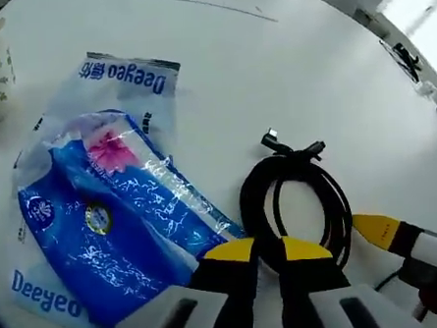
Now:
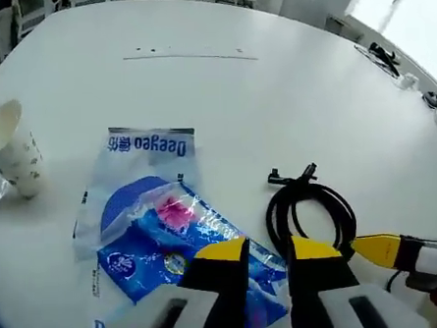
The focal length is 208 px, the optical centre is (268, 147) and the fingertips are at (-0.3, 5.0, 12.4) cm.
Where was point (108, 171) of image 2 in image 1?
[71, 98]
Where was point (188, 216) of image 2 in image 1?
[126, 158]
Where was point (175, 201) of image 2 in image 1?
[115, 136]
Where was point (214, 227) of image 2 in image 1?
[157, 175]
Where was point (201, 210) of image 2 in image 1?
[146, 152]
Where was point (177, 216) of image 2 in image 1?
[113, 156]
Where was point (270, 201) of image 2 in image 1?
[252, 169]
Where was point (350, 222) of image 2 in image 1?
[343, 217]
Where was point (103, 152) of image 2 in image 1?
[73, 78]
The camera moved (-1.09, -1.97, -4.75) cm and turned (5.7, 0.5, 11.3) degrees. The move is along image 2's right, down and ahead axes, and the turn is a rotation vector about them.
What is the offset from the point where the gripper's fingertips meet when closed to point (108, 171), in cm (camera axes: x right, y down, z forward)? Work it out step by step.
In image 1: (71, 98)
Lens distortion: too large to triangulate
Depth: about 15.6 cm
Right of the camera: about -15.5 cm
Down from the camera: about 2.3 cm
Offset = (right, down, depth) - fingertips = (-15.5, 2.3, 15.6) - (-0.3, 5.0, 12.4) = (-15.2, -2.7, 3.2) cm
Would the fingertips close on that exact spot? no
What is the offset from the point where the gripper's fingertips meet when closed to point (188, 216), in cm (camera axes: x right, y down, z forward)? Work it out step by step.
In image 1: (126, 158)
Lens distortion: too large to triangulate
Depth: about 15.9 cm
Right of the camera: about -6.8 cm
Down from the camera: about 5.8 cm
Offset = (right, down, depth) - fingertips = (-6.8, 5.8, 15.9) - (-0.3, 5.0, 12.4) = (-6.5, 0.8, 3.5) cm
Would the fingertips close on that exact spot? no
